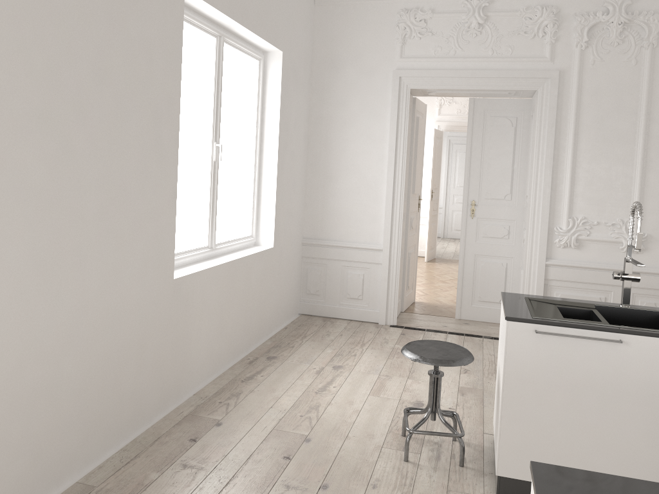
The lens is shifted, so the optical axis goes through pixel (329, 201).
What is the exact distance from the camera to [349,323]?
584 cm

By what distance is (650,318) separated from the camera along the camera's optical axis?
119 inches

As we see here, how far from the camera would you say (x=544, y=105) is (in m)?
5.38

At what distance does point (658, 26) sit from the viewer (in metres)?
5.09

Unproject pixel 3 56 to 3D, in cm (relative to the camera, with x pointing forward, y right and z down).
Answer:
(218, -125, -56)

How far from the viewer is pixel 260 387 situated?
3994 millimetres

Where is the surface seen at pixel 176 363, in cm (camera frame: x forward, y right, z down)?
(361, -97, 103)

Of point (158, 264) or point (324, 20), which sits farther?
point (324, 20)

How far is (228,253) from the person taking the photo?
4.66 m

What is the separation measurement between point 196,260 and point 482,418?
2249 mm

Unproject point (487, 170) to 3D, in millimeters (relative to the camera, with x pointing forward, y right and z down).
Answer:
(6092, 1692, -336)

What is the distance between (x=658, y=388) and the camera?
257 cm

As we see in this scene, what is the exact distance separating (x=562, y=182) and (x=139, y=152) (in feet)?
13.0

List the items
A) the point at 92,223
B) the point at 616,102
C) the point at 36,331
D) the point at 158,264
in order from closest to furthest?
1. the point at 36,331
2. the point at 92,223
3. the point at 158,264
4. the point at 616,102

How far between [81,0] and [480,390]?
11.7ft

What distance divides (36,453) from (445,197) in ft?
42.2

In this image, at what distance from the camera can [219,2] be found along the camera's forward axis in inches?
152

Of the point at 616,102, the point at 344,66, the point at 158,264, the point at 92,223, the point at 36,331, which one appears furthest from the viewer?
the point at 344,66

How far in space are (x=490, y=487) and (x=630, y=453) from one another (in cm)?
68

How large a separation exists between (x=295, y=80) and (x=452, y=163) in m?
9.66

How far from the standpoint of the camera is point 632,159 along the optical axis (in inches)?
205

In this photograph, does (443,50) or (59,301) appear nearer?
(59,301)

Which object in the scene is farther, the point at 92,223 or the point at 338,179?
the point at 338,179
